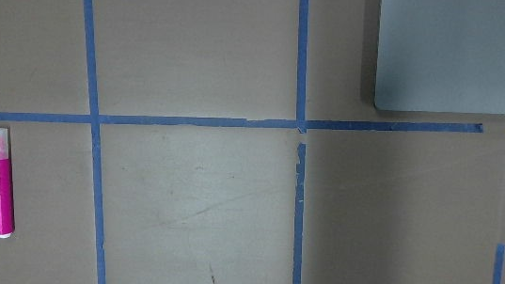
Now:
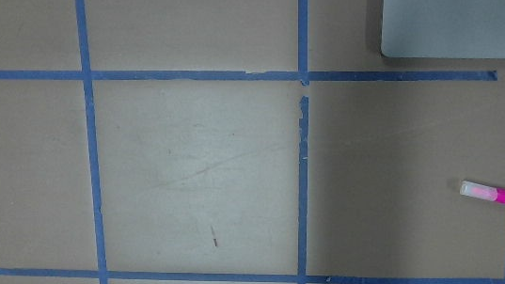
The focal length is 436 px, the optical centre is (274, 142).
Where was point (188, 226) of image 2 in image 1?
[187, 263]
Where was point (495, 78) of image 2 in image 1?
[480, 130]
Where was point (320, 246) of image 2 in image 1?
out of view
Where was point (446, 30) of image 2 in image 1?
[435, 86]
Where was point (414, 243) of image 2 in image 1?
[403, 283]
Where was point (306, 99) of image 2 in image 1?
[303, 145]
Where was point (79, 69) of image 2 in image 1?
[87, 113]
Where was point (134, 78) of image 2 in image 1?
[139, 122]
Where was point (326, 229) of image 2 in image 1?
[320, 269]
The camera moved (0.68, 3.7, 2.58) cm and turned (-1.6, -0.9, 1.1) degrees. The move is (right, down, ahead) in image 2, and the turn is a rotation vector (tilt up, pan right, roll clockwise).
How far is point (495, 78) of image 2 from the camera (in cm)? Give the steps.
Match in image 1: (480, 130)
Lens distortion: small
Without the rotation = (480, 130) rotated by (1.6, 0.9, -1.1) degrees = (488, 114)
Parallax in y = 114 - 78 = 36 px
Pixels from centre = 114 - 142 = -28 px
Depth = (focal length * move down - pixels from centre * move ahead) / parallax = (436 * 3.7 - (-28) * 2.58) / 36 = (1613.2 - (-72.24)) / 36 = 1685.44 / 36 = 46.8 cm
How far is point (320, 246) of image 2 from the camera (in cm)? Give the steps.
Match in image 1: out of view, so can't triangulate
Depth by eye ≈ 51.1 cm
